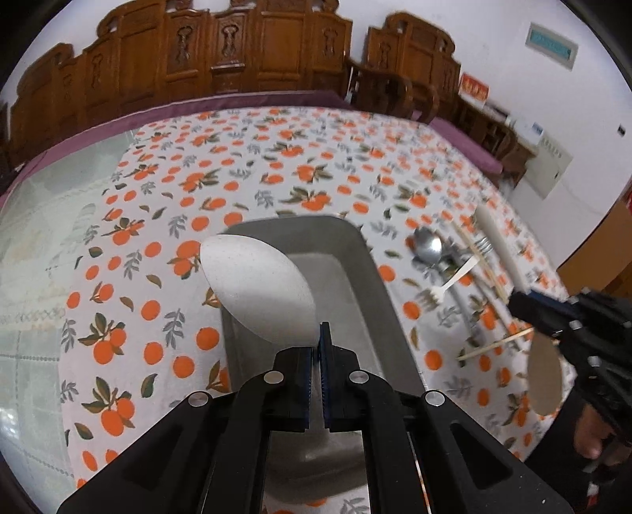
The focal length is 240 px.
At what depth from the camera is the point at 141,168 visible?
0.998 ft

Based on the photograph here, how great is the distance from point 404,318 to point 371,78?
38.97 inches

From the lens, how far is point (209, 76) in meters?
0.775

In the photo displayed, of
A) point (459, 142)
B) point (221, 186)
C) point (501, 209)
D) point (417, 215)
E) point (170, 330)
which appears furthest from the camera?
point (459, 142)

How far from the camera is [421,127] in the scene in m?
0.620

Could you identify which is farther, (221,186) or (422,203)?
(422,203)

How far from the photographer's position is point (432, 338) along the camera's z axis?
0.221 m

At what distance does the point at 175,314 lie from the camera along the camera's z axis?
0.629 ft

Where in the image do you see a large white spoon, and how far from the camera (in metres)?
[256, 287], 0.099 metres

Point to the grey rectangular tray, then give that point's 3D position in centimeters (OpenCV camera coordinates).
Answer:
(367, 277), at (4.5, 0.7, 20.5)

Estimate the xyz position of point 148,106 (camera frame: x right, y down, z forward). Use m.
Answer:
(-0.787, -0.766, 0.748)

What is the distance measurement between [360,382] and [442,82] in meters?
1.739

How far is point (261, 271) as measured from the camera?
0.101 metres

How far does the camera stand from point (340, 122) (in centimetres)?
49.4

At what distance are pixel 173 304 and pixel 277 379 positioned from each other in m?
0.167

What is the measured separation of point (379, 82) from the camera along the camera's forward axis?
0.712m

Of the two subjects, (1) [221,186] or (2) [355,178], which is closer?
(1) [221,186]

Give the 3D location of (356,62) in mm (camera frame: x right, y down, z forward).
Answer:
(195, -968, 822)

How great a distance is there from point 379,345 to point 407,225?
18.4 cm
